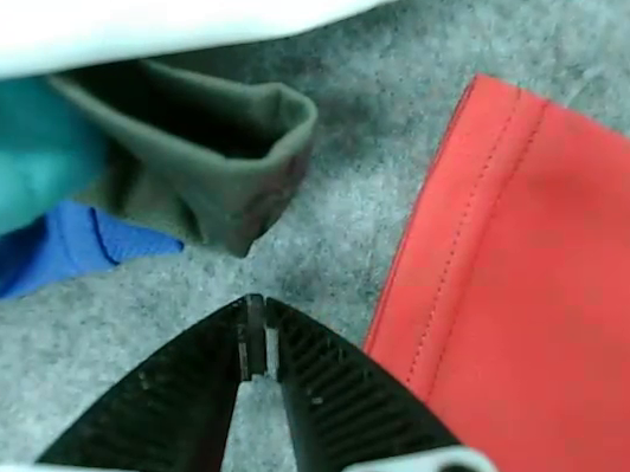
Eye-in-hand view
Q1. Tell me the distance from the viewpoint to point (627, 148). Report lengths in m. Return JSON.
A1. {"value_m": 0.143}

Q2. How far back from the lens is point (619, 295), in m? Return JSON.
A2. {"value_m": 0.145}

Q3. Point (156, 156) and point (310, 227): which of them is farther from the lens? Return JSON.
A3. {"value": "point (310, 227)"}

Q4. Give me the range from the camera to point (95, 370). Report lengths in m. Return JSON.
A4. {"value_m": 0.139}

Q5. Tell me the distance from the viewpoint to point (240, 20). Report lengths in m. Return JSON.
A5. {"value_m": 0.090}

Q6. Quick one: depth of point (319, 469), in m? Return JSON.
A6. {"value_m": 0.082}

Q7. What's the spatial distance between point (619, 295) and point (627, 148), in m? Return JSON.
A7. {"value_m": 0.038}

